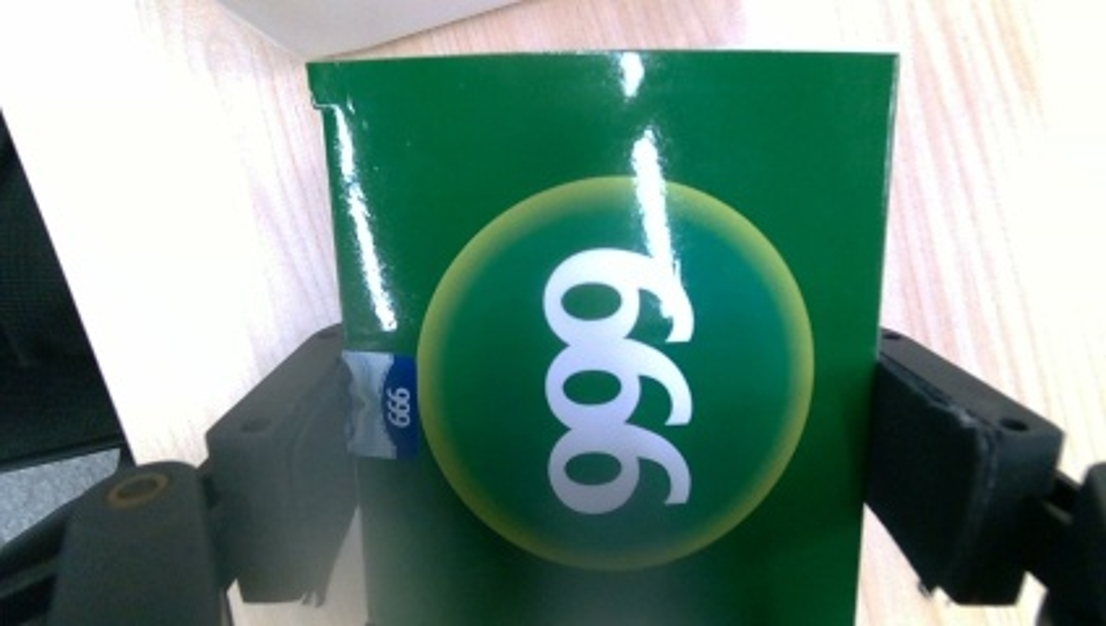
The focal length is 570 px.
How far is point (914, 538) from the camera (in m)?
0.07
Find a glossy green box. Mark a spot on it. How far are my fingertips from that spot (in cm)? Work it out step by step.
Where the fingertips would meet: pixel (596, 345), depth ≈ 11.2 cm
Glossy green box: pixel (611, 207), depth ≈ 7.4 cm
Ahead = object depth − fingertip depth = 7.4 − 11.2 = -3.8 cm
Right of the fingertips ≈ -0.1 cm
Down from the fingertips ≈ -2.0 cm
Straight-line distance = √(ahead² + right² + down²) = √((-3.8)² + (-0.1)² + (-2.0)²) = 4.3 cm
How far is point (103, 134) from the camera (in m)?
0.18
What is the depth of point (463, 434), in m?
0.08
